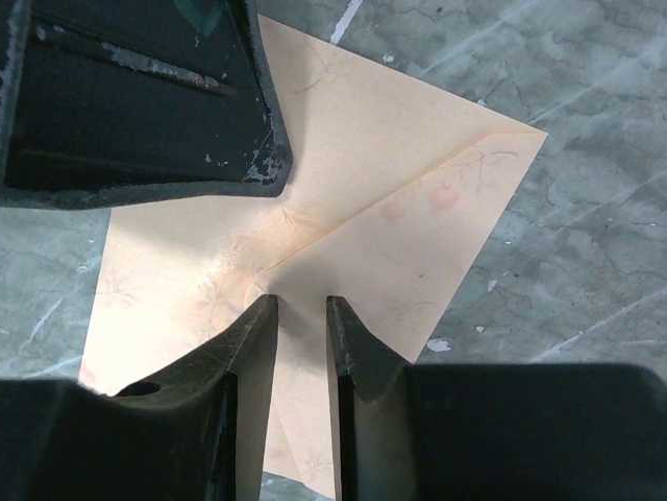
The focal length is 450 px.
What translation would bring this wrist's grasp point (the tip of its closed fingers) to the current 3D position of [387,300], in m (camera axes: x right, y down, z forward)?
(0.028, -0.001, 0.003)

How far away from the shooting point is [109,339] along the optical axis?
0.516 ft

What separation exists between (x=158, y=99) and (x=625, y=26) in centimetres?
11.9

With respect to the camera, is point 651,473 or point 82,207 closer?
point 651,473

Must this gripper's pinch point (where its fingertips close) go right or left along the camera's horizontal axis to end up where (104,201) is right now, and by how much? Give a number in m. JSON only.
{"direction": "left", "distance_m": 0.028}

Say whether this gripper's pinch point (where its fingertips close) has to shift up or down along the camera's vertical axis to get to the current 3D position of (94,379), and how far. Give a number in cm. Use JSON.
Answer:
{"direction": "down", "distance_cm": 3.0}

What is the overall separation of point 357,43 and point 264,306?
0.253 ft

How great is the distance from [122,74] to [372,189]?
0.08m

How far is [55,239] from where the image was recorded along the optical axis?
14.2 cm

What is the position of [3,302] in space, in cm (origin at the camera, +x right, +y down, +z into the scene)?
(-11.4, 1.8, 15.2)

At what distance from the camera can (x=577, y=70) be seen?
124 mm

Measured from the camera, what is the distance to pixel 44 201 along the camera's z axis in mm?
64

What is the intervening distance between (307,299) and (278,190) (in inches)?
1.60

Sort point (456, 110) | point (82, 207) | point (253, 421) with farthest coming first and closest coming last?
point (456, 110)
point (253, 421)
point (82, 207)

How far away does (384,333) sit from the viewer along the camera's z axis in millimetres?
158

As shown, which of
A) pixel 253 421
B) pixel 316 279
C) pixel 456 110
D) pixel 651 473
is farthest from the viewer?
pixel 316 279

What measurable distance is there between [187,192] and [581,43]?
0.11 metres

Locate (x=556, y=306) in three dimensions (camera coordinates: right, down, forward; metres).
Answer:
(0.076, 0.019, 0.155)

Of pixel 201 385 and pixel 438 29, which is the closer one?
pixel 201 385

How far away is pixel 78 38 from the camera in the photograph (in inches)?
2.51

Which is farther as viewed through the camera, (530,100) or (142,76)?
(530,100)

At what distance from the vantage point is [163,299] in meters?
0.15

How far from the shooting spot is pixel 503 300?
0.15 metres

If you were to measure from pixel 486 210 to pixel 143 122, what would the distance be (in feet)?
0.33

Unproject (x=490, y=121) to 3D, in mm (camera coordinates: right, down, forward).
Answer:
(44, -36, 128)

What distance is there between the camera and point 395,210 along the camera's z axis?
0.14 m

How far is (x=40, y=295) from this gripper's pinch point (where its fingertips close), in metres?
0.09
